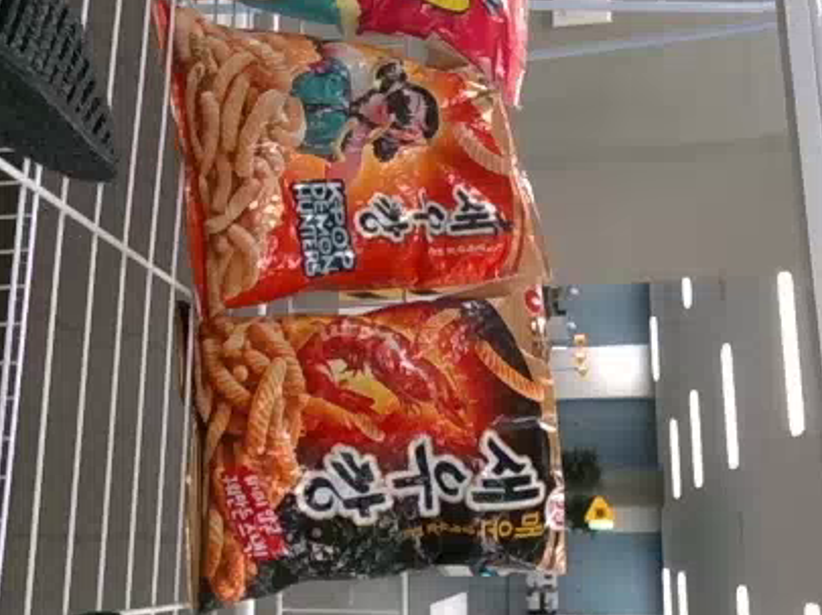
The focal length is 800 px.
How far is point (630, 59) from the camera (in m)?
1.60
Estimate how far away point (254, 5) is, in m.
0.46
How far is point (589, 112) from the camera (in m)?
1.60
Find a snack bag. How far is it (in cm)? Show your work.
Position in the image: (382, 443)
Opposite edges: (193, 465), (554, 431)
Size in the image = sqrt((554 - 193)^2 + (465 - 431)^2) = 363 px
Actual size ≈ 19.4 cm
Distance = focal length * actual size / size in the image = 800 * 19.4 / 363 = 42.8 cm
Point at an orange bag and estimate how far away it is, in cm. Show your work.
Position in the image: (350, 165)
Opposite edges: (187, 163), (508, 127)
Size in the image = sqrt((508 - 187)^2 + (163 - 127)^2) = 323 px
Actual size ≈ 18.7 cm
Distance = focal length * actual size / size in the image = 800 * 18.7 / 323 = 46.3 cm
